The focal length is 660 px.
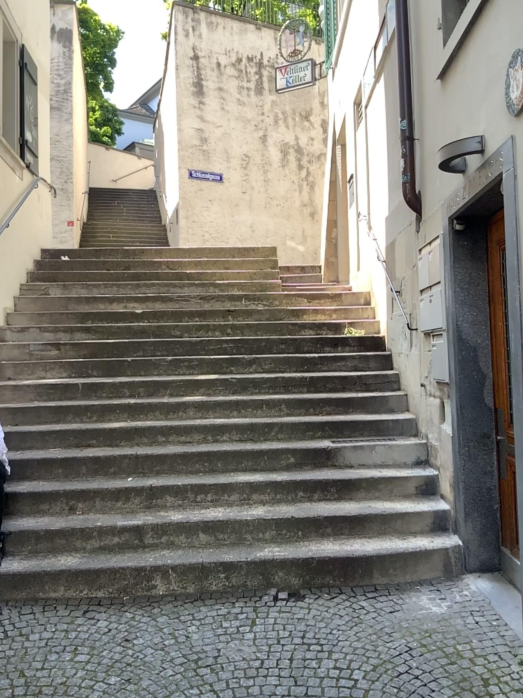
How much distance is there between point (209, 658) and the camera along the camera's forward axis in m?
3.05

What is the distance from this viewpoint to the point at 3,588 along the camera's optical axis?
3.68m

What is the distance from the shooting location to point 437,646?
305cm

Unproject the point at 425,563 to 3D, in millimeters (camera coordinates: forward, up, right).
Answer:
(3927, -1278, 980)

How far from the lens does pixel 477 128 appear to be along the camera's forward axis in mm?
3338

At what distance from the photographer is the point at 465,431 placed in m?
3.99

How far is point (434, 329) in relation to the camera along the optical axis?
4.52 meters

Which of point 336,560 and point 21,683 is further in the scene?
point 336,560

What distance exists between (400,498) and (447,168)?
2123 mm

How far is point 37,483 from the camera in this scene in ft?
14.8

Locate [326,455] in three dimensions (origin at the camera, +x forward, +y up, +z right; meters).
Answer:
(4.82, -0.78, 0.48)

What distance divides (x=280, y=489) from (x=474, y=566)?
133cm

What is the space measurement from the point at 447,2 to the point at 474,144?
119 centimetres

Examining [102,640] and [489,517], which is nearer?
[102,640]

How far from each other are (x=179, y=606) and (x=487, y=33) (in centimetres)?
335

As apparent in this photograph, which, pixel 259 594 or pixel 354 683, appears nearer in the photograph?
pixel 354 683

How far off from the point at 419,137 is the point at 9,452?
12.2ft

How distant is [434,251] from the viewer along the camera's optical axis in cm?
440

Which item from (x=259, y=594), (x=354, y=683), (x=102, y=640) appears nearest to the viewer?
(x=354, y=683)

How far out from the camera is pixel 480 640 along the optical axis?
3068 millimetres

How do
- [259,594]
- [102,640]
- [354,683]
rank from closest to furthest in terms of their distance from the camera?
[354,683]
[102,640]
[259,594]

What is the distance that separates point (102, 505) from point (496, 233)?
9.72 feet

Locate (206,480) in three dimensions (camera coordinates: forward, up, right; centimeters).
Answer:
(458, -91, -38)
